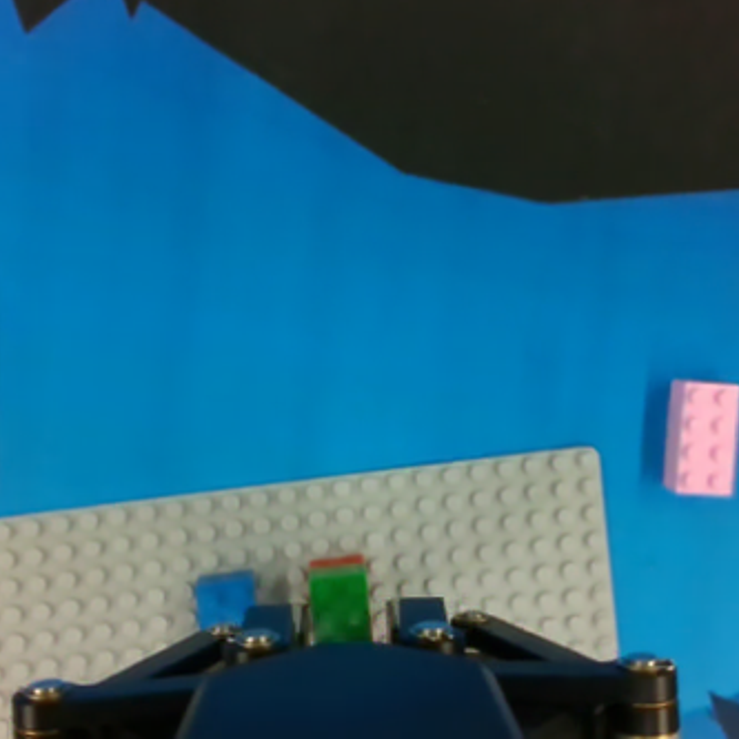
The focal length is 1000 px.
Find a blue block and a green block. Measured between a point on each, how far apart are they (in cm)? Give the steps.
Blue block: pixel (225, 593), depth ≈ 28.2 cm
Green block: pixel (338, 586), depth ≈ 27.9 cm
Gap in the image plane ≈ 3.2 cm
Depth gap = 28.2 - 27.9 = 0.3 cm
Distance = √(gap in the image plane² + depth gap²) = √(3.2² + 0.3²) = 3.2 cm
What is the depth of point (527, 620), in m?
0.291
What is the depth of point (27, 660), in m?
0.286
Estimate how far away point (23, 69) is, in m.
0.278
